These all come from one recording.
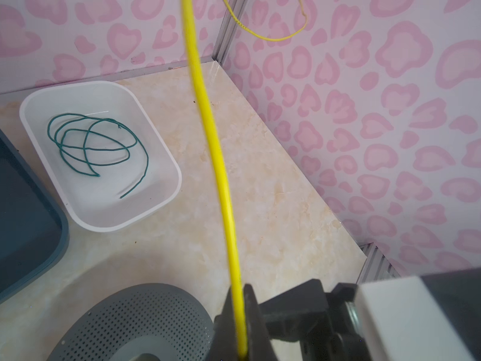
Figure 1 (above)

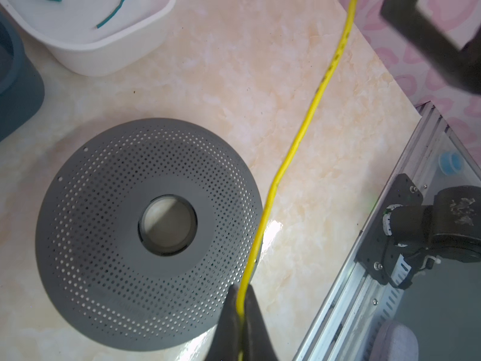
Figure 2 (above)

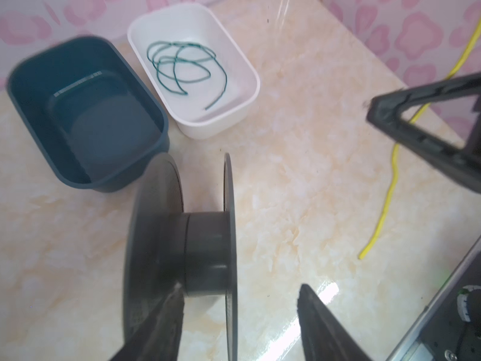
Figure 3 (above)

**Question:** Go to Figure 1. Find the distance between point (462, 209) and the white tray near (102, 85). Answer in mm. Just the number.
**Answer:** 765

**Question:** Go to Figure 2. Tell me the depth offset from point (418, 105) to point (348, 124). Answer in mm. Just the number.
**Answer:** -126

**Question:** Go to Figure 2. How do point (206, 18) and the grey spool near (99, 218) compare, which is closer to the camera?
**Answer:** grey spool near (99, 218)

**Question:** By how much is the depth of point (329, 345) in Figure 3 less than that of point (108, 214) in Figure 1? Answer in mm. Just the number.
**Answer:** 275

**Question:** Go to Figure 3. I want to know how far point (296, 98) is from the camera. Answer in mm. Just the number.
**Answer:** 424

